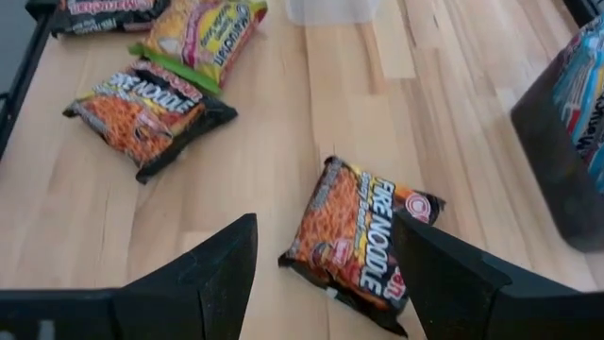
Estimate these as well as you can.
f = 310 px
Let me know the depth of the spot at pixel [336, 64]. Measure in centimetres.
That's 38.8 centimetres.
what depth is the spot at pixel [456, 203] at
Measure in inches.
Close to 12.5 inches.
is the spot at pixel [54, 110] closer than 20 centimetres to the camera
Nope
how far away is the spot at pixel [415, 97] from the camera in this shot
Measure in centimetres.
37.0 centimetres, roughly.
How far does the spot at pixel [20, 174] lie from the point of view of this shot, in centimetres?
Approximately 31.2 centimetres.
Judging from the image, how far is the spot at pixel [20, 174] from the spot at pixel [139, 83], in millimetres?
They're about 152 millimetres apart.
